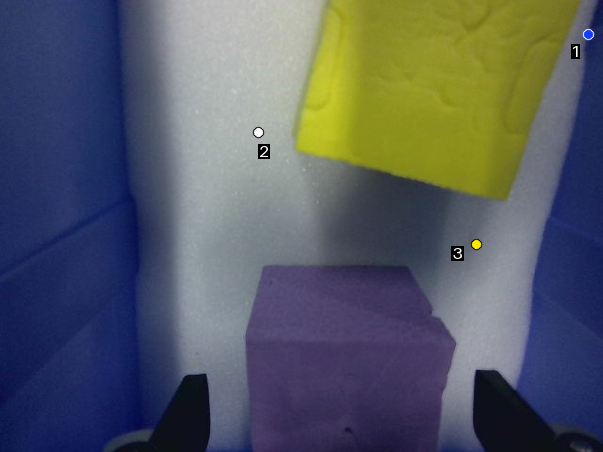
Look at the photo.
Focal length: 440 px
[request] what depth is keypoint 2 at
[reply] 17.2 cm
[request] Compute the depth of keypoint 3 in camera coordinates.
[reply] 18.4 cm
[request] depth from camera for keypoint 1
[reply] 15.8 cm
